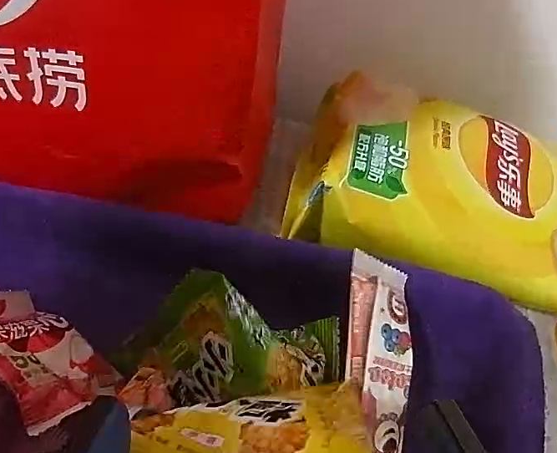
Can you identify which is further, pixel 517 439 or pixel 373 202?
pixel 373 202

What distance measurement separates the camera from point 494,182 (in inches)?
9.50

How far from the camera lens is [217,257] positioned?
212 mm

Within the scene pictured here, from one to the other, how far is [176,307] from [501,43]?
24.7 cm

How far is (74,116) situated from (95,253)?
6.2cm

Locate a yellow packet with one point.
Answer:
(256,440)

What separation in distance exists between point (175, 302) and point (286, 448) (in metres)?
0.069

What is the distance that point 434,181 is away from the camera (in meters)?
0.233

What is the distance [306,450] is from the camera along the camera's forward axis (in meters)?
0.110

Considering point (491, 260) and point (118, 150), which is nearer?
point (118, 150)

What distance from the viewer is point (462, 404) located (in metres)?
0.188

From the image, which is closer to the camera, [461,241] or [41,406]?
[41,406]

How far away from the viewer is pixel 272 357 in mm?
161

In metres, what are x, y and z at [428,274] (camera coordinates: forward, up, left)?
(0.209, -0.020, -0.063)

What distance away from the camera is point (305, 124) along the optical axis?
1.060ft

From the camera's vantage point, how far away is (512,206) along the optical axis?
0.238 m

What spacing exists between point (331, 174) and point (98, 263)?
0.111 metres

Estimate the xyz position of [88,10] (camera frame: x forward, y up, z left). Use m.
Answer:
(0.158, 0.076, 0.065)

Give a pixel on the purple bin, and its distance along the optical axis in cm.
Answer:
[181, 239], 21.1 cm
